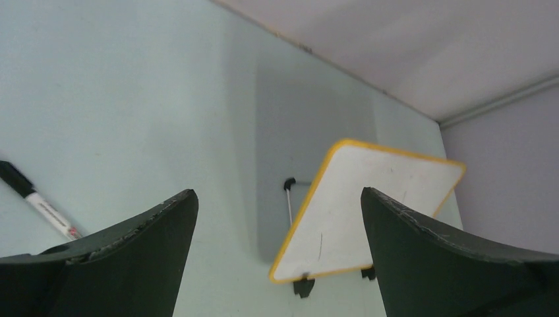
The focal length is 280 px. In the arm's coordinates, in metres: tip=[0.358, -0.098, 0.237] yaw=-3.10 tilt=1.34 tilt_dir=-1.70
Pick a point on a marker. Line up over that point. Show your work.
Marker: pixel (12, 176)
Going straight down, the gripper lands at: (165, 242)
Gap right in the picture: about -0.146 m
Gap up in the picture: about 0.047 m
Picture right, in the arm's axes = (cos(yaw), sin(yaw)) = (cos(-3.10), sin(-3.10)) = (-0.999, -0.042)
Picture up, in the arm's axes = (-sin(yaw), cos(yaw)) = (0.042, -0.999)
Move = gap right * picture right + gap up * picture up = -0.146 * (-0.999, -0.042) + 0.047 * (0.042, -0.999) = (0.148, -0.041) m
Goal = tip + move = (0.358, -0.098) + (0.148, -0.041) = (0.506, -0.139) m
Distance to move = sqrt(0.148^2 + (-0.041)^2) = 0.154 m
Lined up before the move (within 0.02 m)? 0.154 >= 0.02, so no
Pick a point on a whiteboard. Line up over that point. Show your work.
Whiteboard: pixel (325, 249)
Going straight down, the gripper lands at: (165, 242)
Gap right in the picture: about 0.194 m
Gap up in the picture: about 0.000 m
Picture right, in the arm's axes = (cos(yaw), sin(yaw)) = (cos(-3.10), sin(-3.10)) = (-0.999, -0.042)
Picture up, in the arm's axes = (-sin(yaw), cos(yaw)) = (0.042, -0.999)
Move = gap right * picture right + gap up * picture up = 0.194 * (-0.999, -0.042) + 0.000 * (0.042, -0.999) = (-0.194, -0.008) m
Goal = tip + move = (0.358, -0.098) + (-0.194, -0.008) = (0.164, -0.106) m
Distance to move = sqrt((-0.194)^2 + (-0.008)^2) = 0.194 m
Lined up before the move (within 0.02 m)? 0.194 >= 0.02, so no
